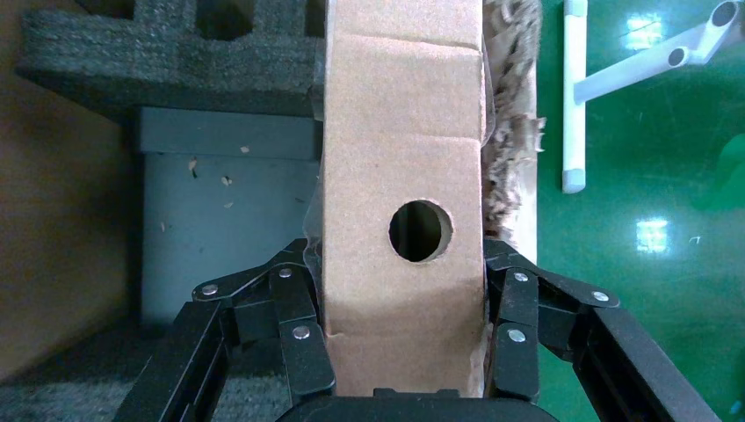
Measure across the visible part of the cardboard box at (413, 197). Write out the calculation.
Real span ≈ 5.1 cm
Edges: (323, 197), (480, 198)
Span in pixels = sqrt((480 - 323)^2 + (198 - 197)^2) = 157 px
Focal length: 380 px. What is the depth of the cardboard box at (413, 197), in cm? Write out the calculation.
Distance = focal length * real span / span in pixels = 380 * 5.1 / 157 = 12.3 cm
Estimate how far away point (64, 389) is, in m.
0.270
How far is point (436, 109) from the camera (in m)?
0.123
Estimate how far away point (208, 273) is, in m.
0.372
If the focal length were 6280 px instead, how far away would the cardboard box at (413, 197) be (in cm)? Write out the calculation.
Distance = focal length * real span / span in pixels = 6280 * 5.1 / 157 = 204.0 cm
